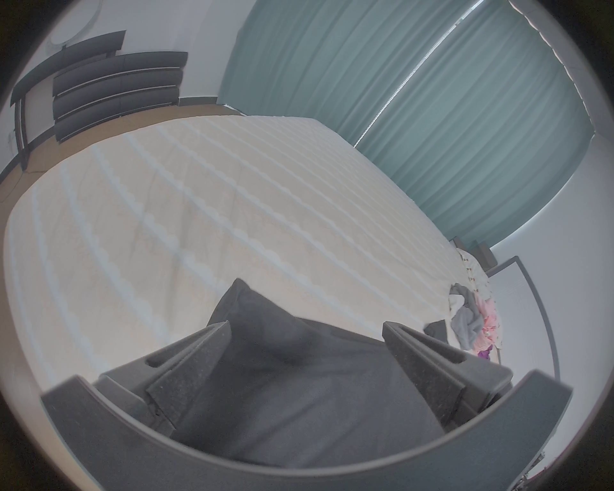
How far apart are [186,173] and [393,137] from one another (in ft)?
4.61

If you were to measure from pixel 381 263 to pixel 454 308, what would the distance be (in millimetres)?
383

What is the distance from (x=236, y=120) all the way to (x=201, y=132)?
0.593 ft

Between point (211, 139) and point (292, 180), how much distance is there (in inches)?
8.89

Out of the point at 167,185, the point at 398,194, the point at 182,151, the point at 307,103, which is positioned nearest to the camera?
the point at 167,185

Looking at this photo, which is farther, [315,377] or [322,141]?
[322,141]

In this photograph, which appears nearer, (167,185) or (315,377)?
(315,377)

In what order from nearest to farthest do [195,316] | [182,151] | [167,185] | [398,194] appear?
[195,316], [167,185], [182,151], [398,194]

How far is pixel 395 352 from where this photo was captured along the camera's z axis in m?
0.07

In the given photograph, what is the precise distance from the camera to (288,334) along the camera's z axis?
18.2 centimetres

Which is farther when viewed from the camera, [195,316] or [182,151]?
[182,151]

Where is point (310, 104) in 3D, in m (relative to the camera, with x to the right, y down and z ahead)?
(0.034, -1.205, 1.141)

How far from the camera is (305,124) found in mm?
758

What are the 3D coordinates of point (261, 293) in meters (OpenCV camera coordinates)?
(-0.057, 0.060, 0.200)

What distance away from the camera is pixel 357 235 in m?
0.38

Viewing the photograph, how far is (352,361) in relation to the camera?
0.20 meters

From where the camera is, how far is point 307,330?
195mm

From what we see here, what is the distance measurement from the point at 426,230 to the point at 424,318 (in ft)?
2.04

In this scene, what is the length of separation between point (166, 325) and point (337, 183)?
20.16 inches

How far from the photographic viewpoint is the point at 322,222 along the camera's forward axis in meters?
0.34

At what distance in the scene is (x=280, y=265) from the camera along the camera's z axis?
236 millimetres

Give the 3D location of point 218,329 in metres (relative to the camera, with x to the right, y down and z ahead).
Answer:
(-0.050, 0.047, 0.080)

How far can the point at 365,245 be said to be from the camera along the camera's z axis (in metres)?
0.37
